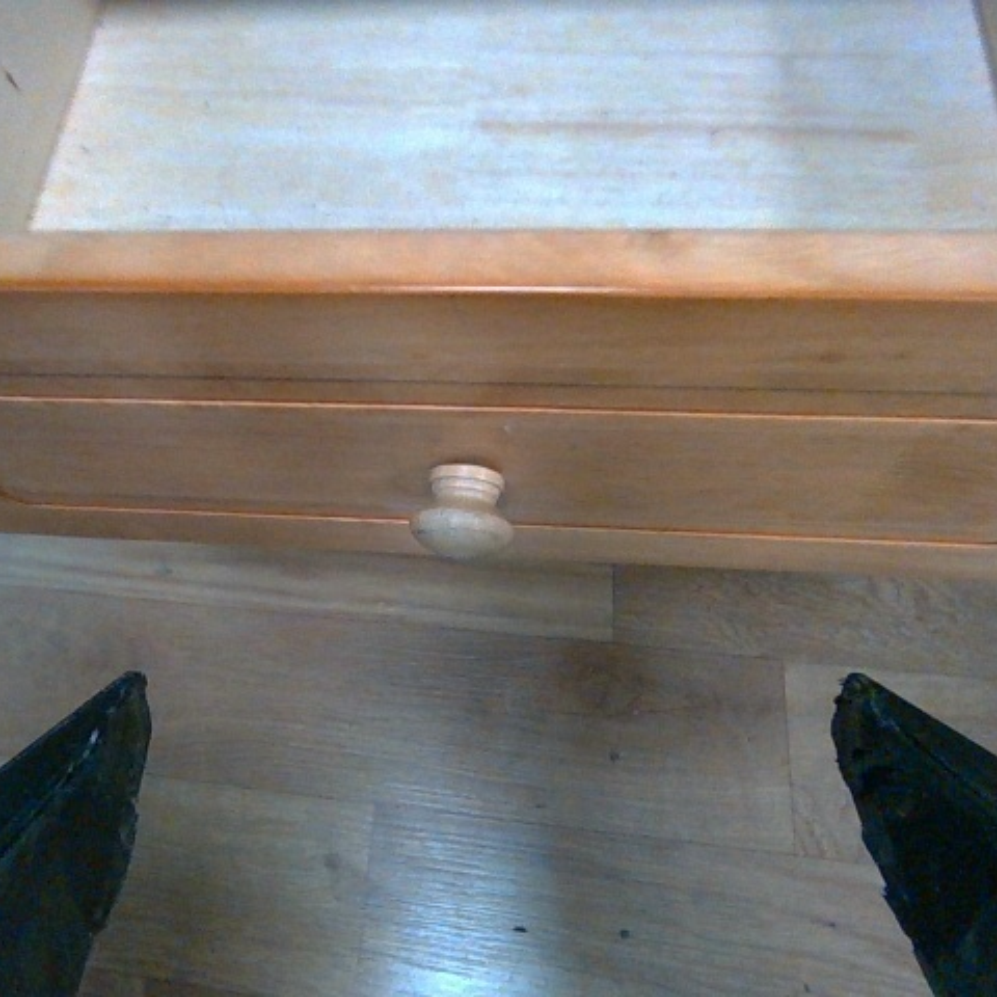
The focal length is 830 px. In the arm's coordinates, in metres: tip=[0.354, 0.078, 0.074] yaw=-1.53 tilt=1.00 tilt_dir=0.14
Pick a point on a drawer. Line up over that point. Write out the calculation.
Drawer: pixel (428, 335)
Going straight down, the gripper lands at: (516, 874)
Error right in the image: about -0.008 m
Error up in the image: about 0.070 m
Image right, in the arm's axes = (cos(yaw), sin(yaw)) = (cos(-1.53), sin(-1.53)) = (0.041, -0.999)
Image up, in the arm's axes = (-sin(yaw), cos(yaw)) = (0.999, 0.041)
Move = error right * image right + error up * image up = -0.008 * (0.041, -0.999) + 0.070 * (0.999, 0.041) = (0.070, 0.011) m
New position = tip + move = (0.354, 0.078) + (0.070, 0.011) = (0.424, 0.089) m
Distance to move = sqrt(0.070^2 + 0.011^2) = 0.071 m
Lined up before the move (within 0.02 m)? 0.071 >= 0.02, so no
